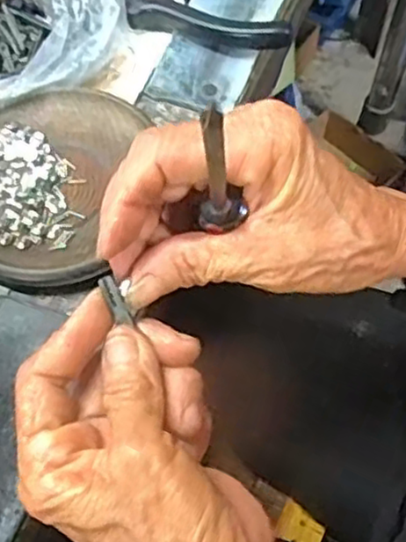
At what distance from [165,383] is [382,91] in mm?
873

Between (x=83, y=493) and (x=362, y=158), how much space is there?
1004 mm

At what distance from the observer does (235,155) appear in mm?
229

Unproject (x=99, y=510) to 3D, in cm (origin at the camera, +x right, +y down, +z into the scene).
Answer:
(-3.3, 7.6, 21.4)

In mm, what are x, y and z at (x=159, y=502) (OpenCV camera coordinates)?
(-13, 71, 209)

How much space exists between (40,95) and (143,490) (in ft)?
0.773

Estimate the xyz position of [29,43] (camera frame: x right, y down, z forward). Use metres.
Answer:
(-0.099, -0.129, 0.395)

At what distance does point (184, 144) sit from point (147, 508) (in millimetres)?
114

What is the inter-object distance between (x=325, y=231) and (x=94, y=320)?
0.087 m

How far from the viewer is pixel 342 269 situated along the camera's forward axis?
0.250 meters

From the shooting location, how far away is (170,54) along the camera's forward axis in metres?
0.391

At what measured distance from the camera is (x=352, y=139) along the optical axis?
43.95 inches

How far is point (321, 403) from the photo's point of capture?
40.7 cm

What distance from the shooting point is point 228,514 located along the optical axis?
21.8 cm

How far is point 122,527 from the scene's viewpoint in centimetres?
21.1

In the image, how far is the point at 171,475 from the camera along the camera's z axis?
0.213m

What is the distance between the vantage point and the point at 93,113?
36.7 cm

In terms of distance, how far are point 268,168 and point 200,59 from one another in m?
0.181
